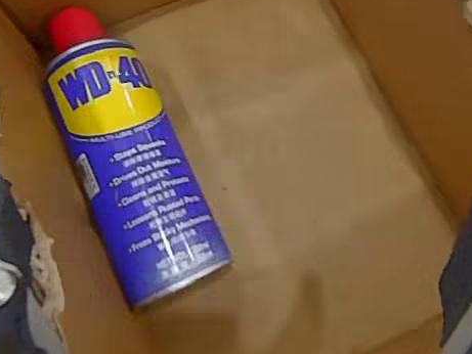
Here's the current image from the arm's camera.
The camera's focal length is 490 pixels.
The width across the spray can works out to 60 millimetres.
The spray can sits 268 millimetres from the camera.
